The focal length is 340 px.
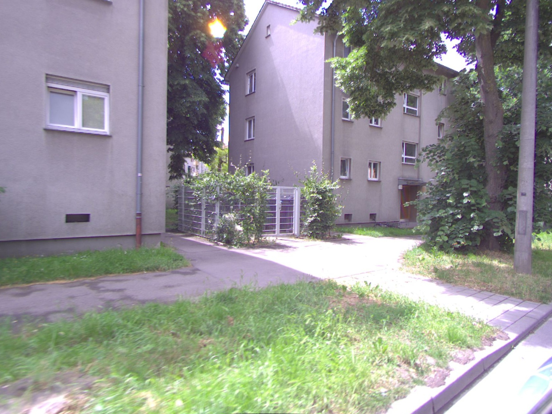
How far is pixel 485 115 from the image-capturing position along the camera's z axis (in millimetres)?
8637

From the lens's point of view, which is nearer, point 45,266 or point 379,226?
point 45,266

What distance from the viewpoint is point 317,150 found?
16.1 m

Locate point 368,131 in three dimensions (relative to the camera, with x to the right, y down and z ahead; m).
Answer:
(4.70, -3.70, 17.53)

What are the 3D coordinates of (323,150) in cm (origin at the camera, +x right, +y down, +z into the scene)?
(218, -253, 1583)

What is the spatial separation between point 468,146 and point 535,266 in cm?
410

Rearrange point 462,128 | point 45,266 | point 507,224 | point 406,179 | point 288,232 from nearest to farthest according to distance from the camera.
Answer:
point 45,266, point 507,224, point 462,128, point 288,232, point 406,179

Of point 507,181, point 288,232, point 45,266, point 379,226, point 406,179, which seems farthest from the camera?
point 406,179

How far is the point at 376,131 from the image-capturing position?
704 inches

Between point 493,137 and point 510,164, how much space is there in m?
1.10

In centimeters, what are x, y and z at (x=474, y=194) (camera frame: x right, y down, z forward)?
(479, -30, 840)

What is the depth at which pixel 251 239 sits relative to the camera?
1066 cm

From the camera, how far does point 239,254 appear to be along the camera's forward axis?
804 cm

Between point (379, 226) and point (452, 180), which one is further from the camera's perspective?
point (379, 226)

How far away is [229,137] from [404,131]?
437 inches

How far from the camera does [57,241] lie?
6938 mm

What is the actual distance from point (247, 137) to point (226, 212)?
12194mm

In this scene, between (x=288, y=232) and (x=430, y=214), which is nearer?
(x=430, y=214)

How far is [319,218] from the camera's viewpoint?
37.2 feet

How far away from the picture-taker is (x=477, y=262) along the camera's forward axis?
23.5ft

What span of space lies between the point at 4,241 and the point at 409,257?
8.43 m

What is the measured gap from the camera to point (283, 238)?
1148 centimetres

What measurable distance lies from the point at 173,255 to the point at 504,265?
21.7 ft
